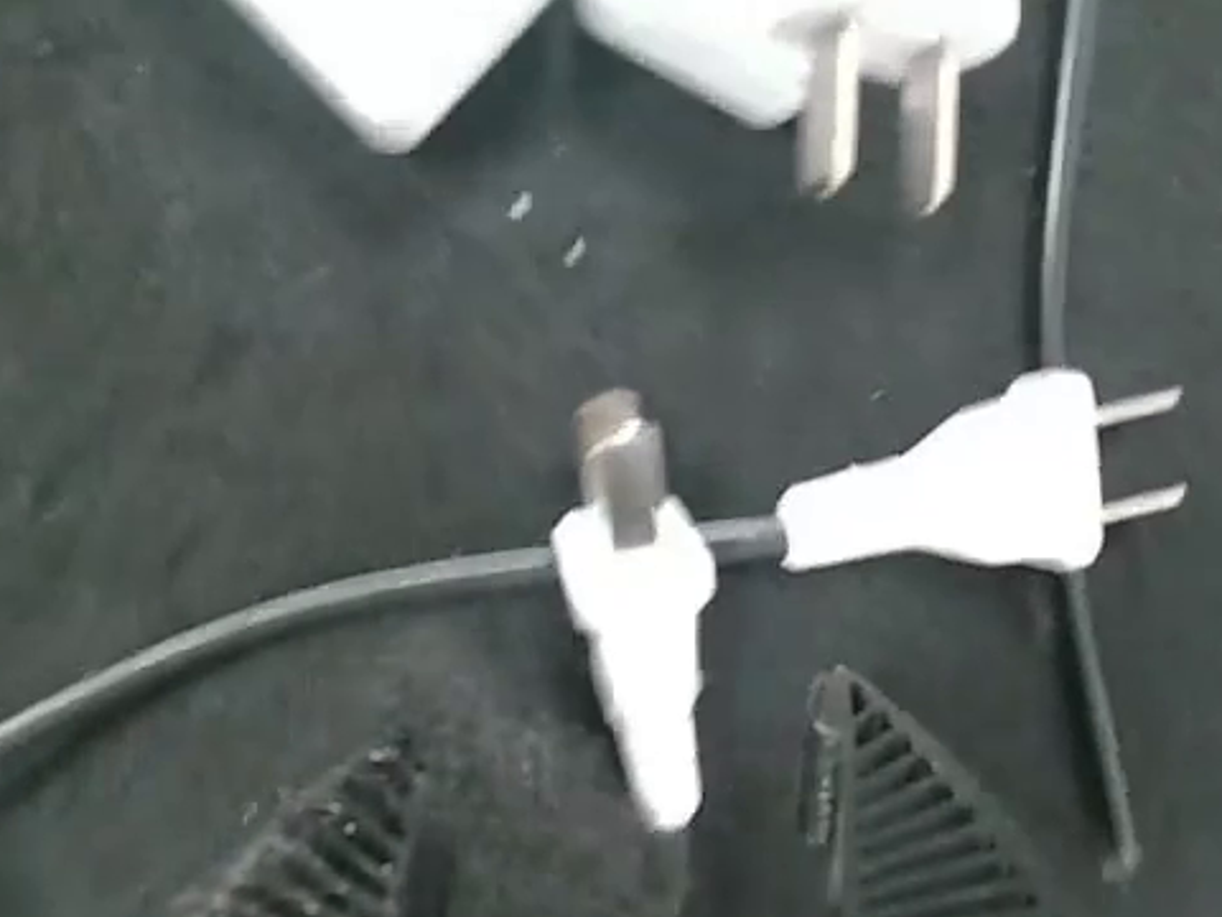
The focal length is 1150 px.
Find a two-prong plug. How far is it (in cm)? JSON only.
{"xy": [983, 475], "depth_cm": 14.8}
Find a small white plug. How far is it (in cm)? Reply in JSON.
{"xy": [635, 615], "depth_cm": 13.4}
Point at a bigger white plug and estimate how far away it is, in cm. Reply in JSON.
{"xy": [818, 42], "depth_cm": 11.6}
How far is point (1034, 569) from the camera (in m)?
0.16
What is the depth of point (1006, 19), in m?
0.12
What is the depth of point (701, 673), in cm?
15.3
